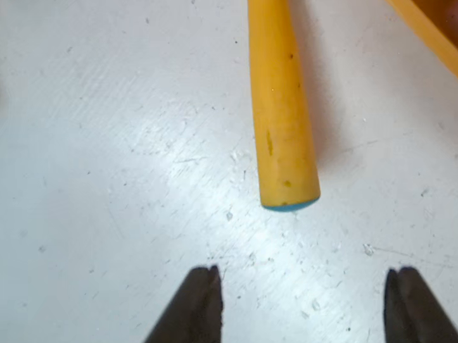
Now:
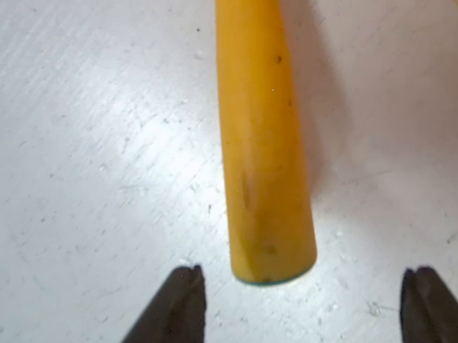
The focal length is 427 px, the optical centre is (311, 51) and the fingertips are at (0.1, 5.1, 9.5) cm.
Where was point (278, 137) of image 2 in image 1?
[291, 107]
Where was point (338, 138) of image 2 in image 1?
[337, 117]
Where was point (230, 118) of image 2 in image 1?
[258, 95]
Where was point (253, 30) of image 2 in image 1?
[273, 36]
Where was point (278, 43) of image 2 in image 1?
[290, 46]
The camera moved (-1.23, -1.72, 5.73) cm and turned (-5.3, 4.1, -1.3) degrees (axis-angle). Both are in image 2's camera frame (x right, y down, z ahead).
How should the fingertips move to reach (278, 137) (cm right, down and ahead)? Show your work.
In image 1: (291, 107)
Lens distortion: small
Without the rotation = (291, 107) rotated by (5.3, -4.1, 1.3) degrees = (260, 67)
Shift in y = 67 − 137 = -70 px
Pixels from centre = 67 − 51 = 16 px
Depth = (focal length × move down − pixels from centre × move ahead) ÷ shift = (427 × (-1.72) − 16 × 5.73) ÷ (-70) = (-734.44 − 91.68) ÷ (-70) = -826.12 ÷ (-70) = 11.8 cm
Right of the camera ≈ -0.9 cm
Down from the camera ≈ 2.2 cm
Offset = (right, down, depth) − fingertips = (-0.9, 2.2, 11.8) − (0.1, 5.1, 9.5) = (-1.0, -2.9, 2.3) cm
Would closing now pinch that exact spot? no
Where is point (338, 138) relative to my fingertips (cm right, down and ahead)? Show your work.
In image 1: (337, 117)
Lens distortion: small
Without the rotation = (337, 117) rotated by (5.3, -4.1, 1.3) degrees = (305, 77)
Shift in y = 77 − 138 = -61 px
Pixels from centre = 77 − 51 = 26 px
Depth = (focal length × move down − pixels from centre × move ahead) ÷ shift = (427 × (-1.72) − 26 × 5.73) ÷ (-61) = (-734.44 − 148.98) ÷ (-61) = -883.42 ÷ (-61) = 14.5 cm
Right of the camera ≈ 0.9 cm
Down from the camera ≈ 2.8 cm
Offset = (right, down, depth) − fingertips = (0.9, 2.8, 14.5) − (0.1, 5.1, 9.5) = (0.8, -2.3, 5.0) cm
Would closing now pinch that exact spot? no
